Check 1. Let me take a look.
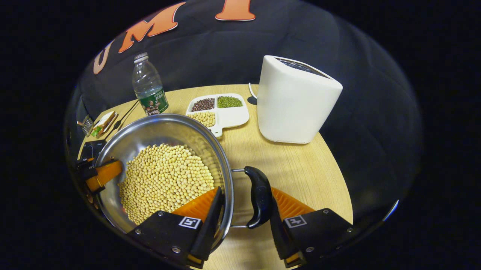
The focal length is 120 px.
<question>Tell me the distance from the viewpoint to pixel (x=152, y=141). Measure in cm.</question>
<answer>21.7 centimeters.</answer>
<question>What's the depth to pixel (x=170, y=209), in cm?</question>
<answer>14.6 centimeters.</answer>
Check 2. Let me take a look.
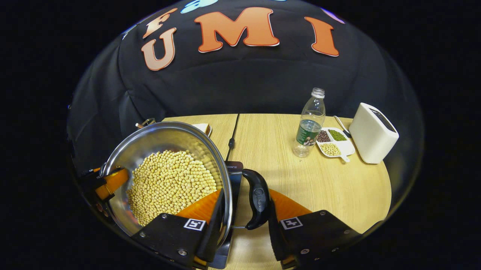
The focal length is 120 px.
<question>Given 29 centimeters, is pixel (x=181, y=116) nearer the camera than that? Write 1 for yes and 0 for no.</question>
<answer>0</answer>
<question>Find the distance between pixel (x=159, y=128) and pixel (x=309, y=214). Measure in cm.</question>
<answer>25.5 centimeters.</answer>
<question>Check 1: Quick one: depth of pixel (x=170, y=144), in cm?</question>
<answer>22.3 centimeters.</answer>
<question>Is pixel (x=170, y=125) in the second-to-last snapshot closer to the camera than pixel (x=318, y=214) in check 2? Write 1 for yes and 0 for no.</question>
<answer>0</answer>
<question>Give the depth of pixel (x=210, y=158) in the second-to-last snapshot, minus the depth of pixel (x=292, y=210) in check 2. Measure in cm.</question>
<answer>10.0 centimeters.</answer>
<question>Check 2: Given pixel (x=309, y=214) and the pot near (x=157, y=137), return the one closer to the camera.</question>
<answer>Pixel (x=309, y=214).</answer>
